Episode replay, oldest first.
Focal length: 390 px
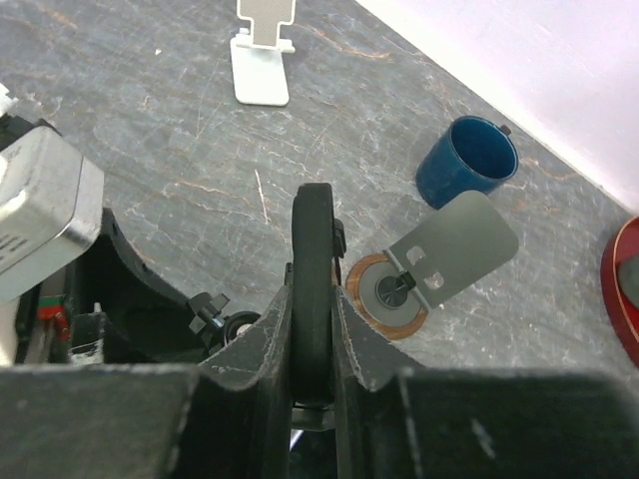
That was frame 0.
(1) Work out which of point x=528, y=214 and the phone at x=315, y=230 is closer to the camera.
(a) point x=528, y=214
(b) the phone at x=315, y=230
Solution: b
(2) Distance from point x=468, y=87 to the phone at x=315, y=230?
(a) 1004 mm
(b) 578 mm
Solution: b
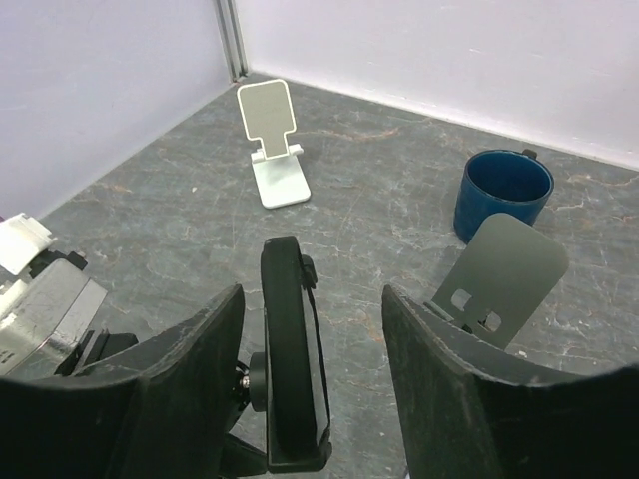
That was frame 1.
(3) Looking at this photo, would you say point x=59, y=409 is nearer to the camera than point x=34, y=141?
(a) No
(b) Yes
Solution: b
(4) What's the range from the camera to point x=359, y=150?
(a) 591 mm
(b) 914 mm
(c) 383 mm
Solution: a
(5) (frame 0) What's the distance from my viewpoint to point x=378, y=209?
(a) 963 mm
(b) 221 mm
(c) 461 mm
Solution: c
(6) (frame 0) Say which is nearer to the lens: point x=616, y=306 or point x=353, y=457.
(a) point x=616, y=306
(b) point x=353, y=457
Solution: b
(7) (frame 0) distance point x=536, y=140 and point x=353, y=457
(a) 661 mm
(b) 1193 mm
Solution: a
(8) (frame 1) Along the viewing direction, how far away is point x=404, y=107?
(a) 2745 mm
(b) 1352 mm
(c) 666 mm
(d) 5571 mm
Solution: c
